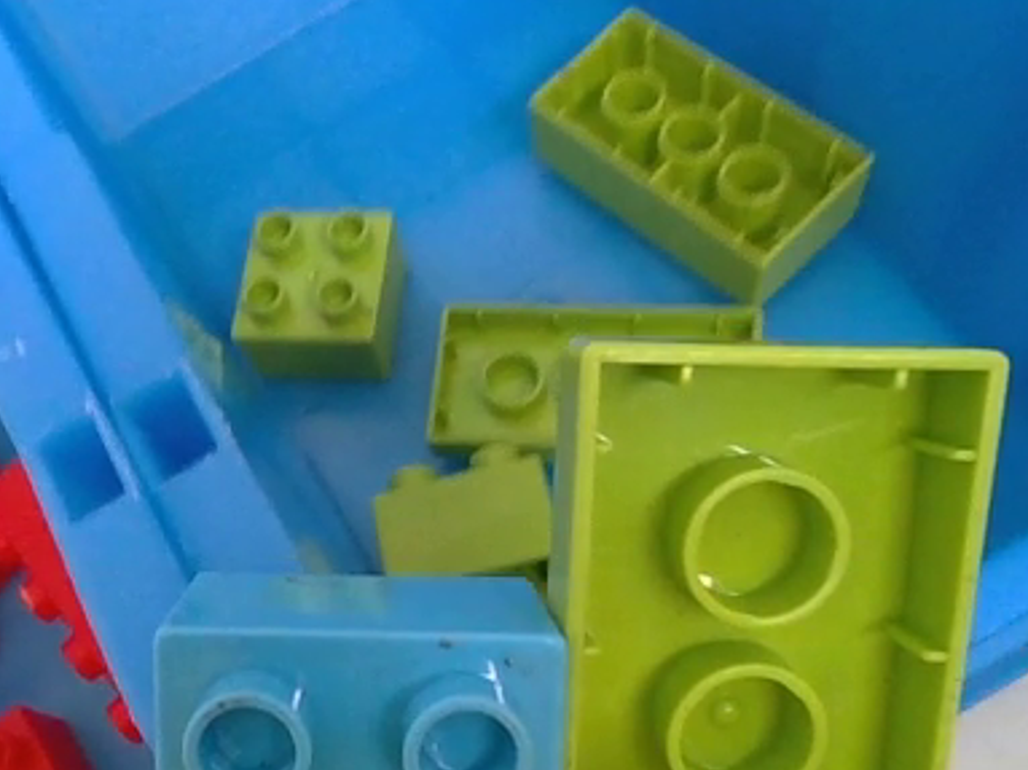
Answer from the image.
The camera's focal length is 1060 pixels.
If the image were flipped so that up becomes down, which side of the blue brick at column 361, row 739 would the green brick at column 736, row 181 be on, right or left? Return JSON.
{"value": "right"}
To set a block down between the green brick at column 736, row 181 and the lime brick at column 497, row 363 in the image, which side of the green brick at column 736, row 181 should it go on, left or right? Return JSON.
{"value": "left"}
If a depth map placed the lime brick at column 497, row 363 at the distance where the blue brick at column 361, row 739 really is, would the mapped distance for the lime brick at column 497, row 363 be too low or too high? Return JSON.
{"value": "too low"}
